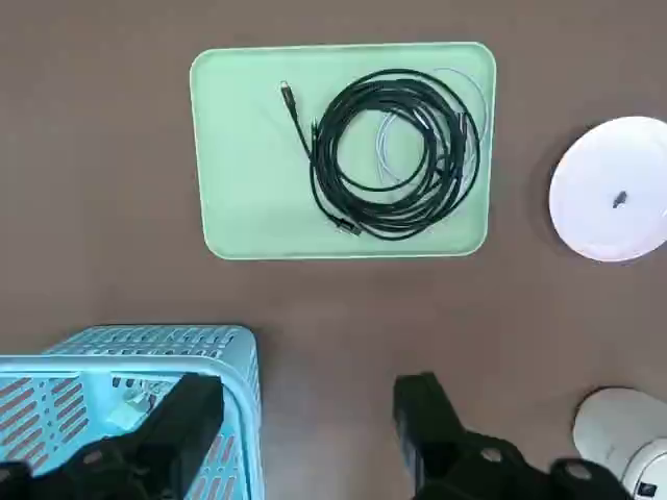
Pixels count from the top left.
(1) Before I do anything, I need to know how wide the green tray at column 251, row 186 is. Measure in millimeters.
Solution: 270 mm
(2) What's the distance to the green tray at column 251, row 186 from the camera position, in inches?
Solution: 21.0 in
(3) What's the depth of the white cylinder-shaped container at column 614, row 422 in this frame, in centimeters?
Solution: 53.0 cm
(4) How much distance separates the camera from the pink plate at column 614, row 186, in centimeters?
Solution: 52.3 cm
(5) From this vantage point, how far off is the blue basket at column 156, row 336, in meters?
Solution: 0.524 m
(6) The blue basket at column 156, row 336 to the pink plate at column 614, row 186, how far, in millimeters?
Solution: 629 mm
